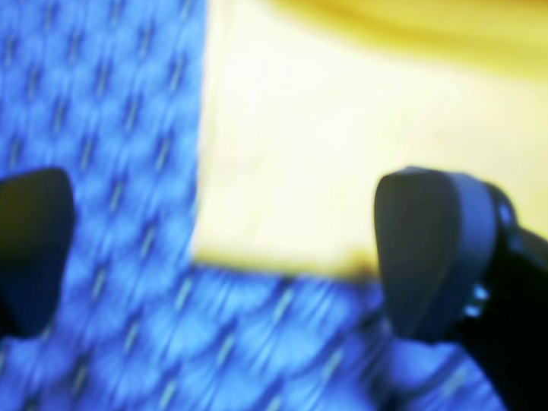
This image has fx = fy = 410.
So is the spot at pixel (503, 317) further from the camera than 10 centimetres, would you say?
No
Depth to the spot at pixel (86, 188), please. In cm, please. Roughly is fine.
Around 18 centimetres
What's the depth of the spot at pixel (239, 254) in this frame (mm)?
Around 159 millimetres
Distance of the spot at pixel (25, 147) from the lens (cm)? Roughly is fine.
Around 19 centimetres
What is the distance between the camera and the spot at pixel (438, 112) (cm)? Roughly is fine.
Around 17 centimetres
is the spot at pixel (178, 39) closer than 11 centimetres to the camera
No
